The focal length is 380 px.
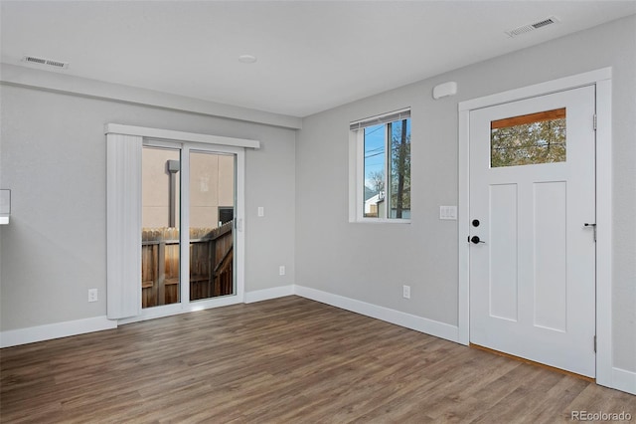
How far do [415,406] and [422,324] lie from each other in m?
1.48

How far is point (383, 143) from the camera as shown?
14.5 ft

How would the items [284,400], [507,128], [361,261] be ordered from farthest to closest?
1. [361,261]
2. [507,128]
3. [284,400]

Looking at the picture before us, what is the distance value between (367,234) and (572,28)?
2653mm

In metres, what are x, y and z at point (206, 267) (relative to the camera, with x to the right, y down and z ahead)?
(-1.40, 0.69, 4.71)

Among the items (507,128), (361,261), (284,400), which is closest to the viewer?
(284,400)

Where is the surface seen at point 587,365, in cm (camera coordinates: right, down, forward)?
(194, 110, 270)

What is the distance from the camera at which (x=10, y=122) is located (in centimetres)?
346

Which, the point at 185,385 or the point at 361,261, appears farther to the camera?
the point at 361,261

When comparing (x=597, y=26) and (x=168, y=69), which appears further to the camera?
(x=168, y=69)

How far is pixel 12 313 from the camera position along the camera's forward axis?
3.45 metres

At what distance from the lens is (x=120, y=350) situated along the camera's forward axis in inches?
130

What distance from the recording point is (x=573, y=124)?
110 inches

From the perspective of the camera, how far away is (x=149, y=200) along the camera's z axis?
428 cm

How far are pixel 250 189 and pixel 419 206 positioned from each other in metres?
2.32

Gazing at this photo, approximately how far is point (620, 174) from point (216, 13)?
2960 mm

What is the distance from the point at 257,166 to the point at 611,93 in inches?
151

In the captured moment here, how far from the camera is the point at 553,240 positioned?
2.89 metres

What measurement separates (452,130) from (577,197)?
3.95ft

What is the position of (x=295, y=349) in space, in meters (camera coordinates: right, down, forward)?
(-0.20, 1.22, 3.32)

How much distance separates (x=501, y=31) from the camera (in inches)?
109

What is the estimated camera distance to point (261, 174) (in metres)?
5.18

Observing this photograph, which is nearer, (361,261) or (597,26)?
(597,26)
